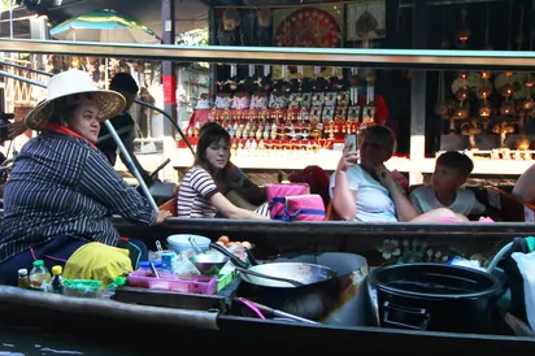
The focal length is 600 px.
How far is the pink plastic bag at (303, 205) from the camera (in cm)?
396.7
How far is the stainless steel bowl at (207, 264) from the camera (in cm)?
307.6
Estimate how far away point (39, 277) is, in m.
3.211
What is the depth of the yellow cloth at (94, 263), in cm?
312.1
